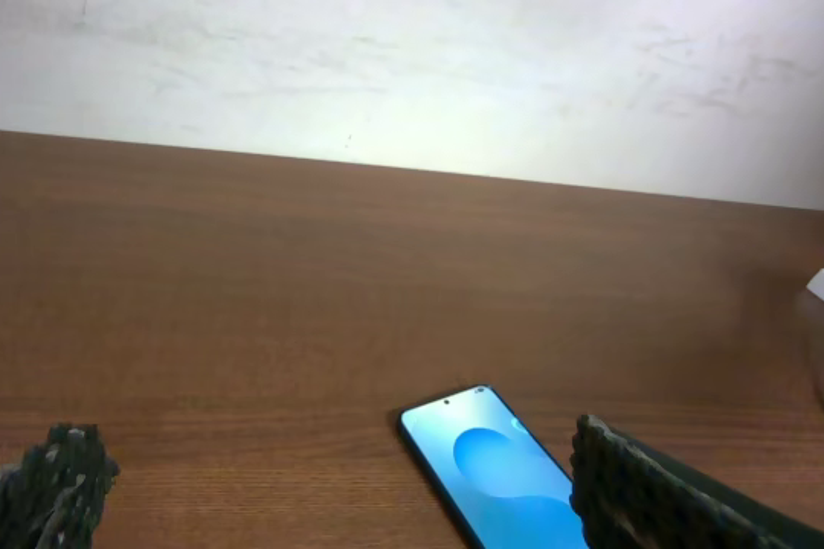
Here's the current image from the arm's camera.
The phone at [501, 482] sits 219 mm from the gripper's fingertips.
